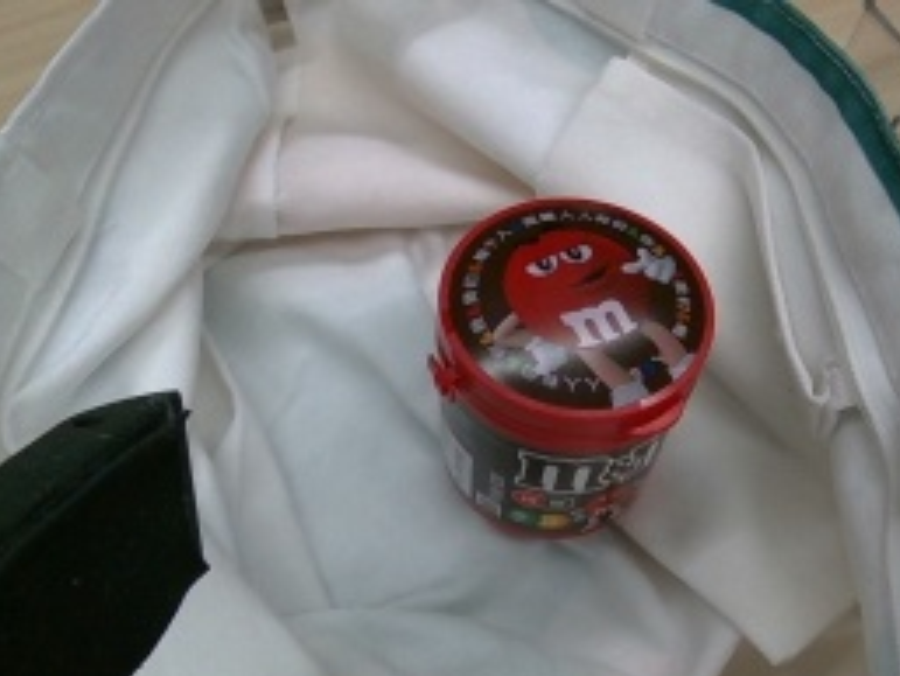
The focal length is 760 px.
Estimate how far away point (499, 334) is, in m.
0.169
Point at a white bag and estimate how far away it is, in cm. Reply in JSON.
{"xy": [709, 674], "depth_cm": 19.8}
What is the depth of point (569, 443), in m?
0.171
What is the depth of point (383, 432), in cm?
25.0
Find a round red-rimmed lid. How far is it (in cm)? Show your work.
Pixel: (576, 295)
Edge pixels: (439, 297), (707, 350)
Size in pixels = sqrt((707 - 439)**2 + (350 - 297)**2) = 273 px
True size ~ 6.2 cm
Distance = focal length * true size / size in pixels = 760 * 6.2 / 273 = 17.3 cm
